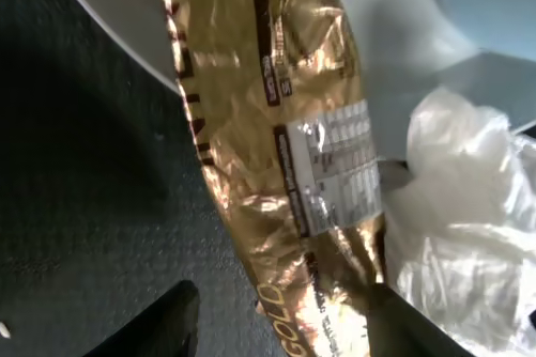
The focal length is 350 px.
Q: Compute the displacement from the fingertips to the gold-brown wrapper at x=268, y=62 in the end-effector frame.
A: left 0.3 cm; up 6.1 cm; forward 0.9 cm
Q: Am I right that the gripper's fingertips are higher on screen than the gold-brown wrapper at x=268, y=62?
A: no
